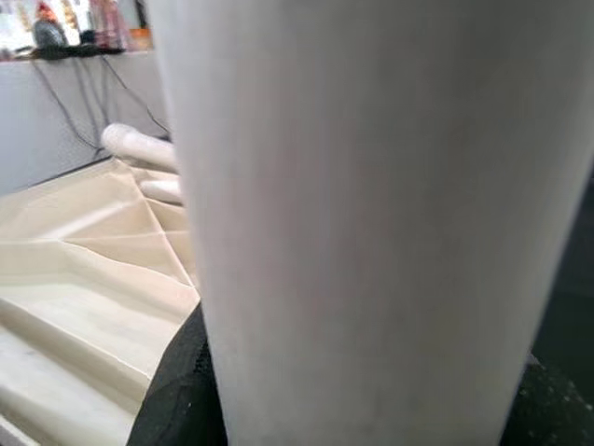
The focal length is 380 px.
* **depth of the point at column 206, row 100:** 0.047 m.
* **range to the point at column 68, row 384:** 0.174 m.
* **viewer distance to the point at column 483, row 138:** 0.041 m.
* **distant one of the point at column 77, row 188, the point at column 50, row 407:** The point at column 77, row 188.
* **range to the point at column 31, row 416:** 0.159 m.
* **the point at column 81, row 395 camera distance:** 0.169 m.
